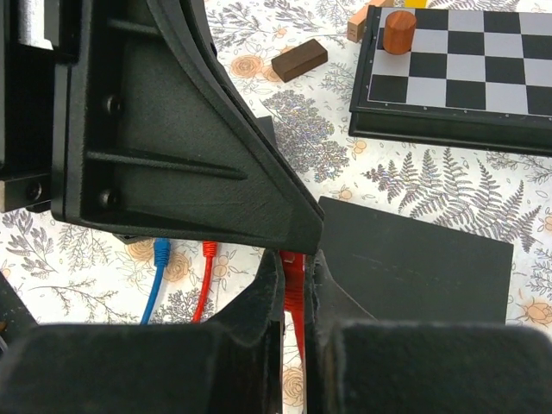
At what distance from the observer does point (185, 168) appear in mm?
122

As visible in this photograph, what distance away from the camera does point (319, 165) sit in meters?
0.369

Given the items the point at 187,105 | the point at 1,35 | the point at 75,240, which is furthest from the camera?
the point at 75,240

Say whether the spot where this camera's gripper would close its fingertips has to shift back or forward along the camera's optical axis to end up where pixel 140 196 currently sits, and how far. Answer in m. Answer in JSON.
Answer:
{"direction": "back", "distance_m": 0.018}

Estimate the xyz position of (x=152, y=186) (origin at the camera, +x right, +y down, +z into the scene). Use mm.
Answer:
(-42, -7, 130)

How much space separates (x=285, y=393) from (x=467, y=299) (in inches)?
9.10

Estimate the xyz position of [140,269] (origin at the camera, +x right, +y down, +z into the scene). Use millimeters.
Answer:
(-123, 57, 345)

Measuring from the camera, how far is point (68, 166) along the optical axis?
0.116 m

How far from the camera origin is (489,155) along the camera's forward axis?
346mm

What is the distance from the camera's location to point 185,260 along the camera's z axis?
0.343 m

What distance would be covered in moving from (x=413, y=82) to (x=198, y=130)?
295 millimetres

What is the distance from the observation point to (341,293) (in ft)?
0.314

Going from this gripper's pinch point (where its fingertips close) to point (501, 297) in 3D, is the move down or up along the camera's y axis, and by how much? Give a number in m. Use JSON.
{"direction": "down", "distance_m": 0.046}

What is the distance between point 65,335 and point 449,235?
29.8 cm

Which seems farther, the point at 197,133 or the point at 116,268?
the point at 116,268

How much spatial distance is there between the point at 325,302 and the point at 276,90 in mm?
372

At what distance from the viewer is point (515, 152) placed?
1.120 ft

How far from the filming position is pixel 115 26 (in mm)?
110

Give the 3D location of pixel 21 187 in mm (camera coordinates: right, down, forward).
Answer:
(-71, -5, 108)

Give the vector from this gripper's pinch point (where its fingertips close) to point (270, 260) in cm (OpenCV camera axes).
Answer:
(-0.9, -0.2, -2.1)

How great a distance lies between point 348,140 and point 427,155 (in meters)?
0.078

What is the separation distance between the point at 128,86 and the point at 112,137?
0.056 feet

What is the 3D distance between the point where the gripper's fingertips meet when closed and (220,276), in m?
0.194

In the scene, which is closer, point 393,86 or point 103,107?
point 103,107

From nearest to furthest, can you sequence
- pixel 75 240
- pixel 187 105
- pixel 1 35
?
pixel 1 35 < pixel 187 105 < pixel 75 240

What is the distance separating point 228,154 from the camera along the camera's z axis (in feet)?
0.410

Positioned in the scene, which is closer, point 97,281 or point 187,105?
point 187,105
